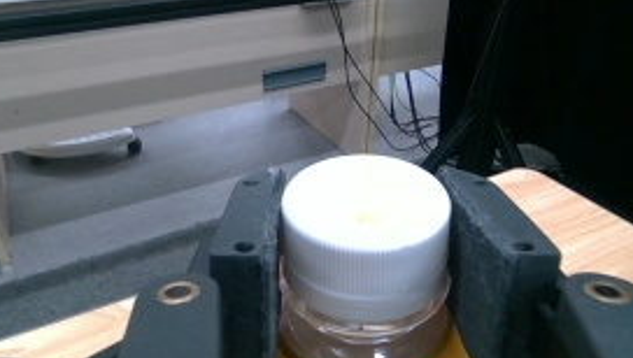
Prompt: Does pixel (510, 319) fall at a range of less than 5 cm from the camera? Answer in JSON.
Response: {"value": false}

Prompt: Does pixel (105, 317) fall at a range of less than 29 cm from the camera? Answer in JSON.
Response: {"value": false}

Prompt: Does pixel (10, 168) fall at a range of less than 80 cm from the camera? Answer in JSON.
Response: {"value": false}

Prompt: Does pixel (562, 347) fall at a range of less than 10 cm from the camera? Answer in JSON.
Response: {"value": true}

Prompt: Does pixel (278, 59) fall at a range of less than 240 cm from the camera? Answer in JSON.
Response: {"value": true}

